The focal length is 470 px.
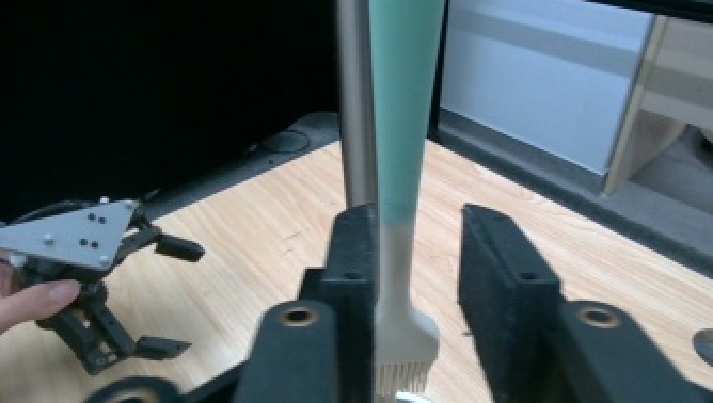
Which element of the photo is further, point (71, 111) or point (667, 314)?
point (71, 111)

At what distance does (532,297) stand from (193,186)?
68.95 inches

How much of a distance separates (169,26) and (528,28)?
3.743 ft

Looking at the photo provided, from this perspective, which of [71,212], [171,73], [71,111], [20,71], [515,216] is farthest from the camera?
[171,73]

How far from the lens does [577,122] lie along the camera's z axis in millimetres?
1541

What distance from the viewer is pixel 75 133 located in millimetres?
1358

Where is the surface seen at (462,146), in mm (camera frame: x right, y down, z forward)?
(445, -231, 1931)

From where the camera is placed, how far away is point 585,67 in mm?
1446

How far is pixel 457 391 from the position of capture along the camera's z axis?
1.259 ft

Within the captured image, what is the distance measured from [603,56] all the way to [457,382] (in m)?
1.346

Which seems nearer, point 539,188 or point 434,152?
point 434,152

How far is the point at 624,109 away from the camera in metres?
1.399

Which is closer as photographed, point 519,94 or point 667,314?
point 667,314

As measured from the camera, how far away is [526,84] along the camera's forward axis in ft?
5.389

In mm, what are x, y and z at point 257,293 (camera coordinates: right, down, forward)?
(-103, 97, 491)

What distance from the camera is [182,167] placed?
1.633 metres

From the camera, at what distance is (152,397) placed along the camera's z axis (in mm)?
62

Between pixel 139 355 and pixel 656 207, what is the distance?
1622 mm

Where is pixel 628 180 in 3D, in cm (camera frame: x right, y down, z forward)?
(98.2, -7.7, 162.1)

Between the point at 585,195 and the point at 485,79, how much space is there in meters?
0.577

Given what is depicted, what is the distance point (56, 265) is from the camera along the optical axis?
1.075ft

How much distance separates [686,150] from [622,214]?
1.831ft

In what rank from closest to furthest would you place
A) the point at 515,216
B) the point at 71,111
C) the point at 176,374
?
the point at 176,374 < the point at 515,216 < the point at 71,111
